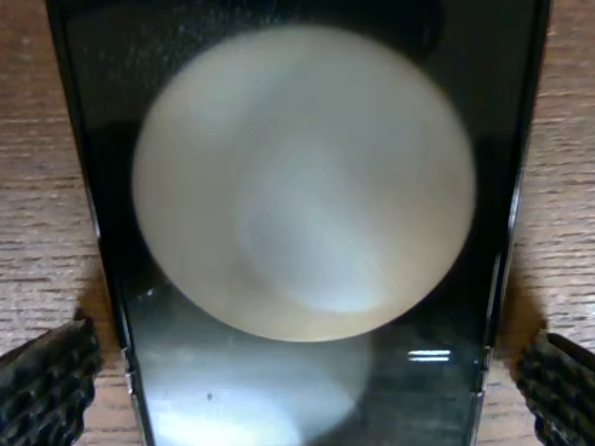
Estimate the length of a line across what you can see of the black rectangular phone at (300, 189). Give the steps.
Real size ≈ 7.7 cm
Edge pixels: (88, 189), (518, 189)
Apparent size = 518 − 88 = 430 px
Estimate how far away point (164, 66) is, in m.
0.075
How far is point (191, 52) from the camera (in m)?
0.074
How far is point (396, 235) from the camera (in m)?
0.084
